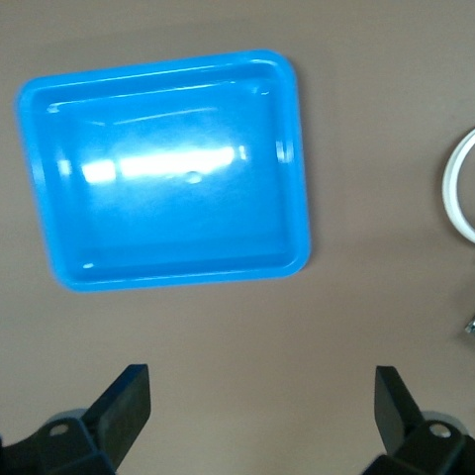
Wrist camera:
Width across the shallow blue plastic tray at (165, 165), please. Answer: 332 mm
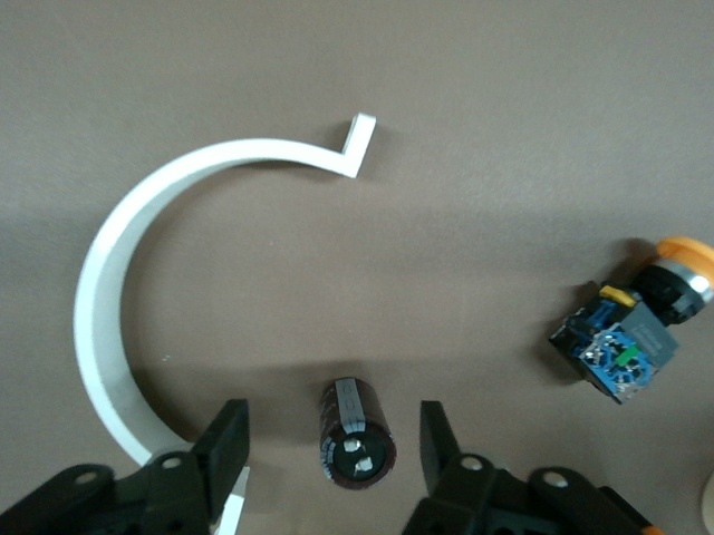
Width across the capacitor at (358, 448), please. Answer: 26 mm
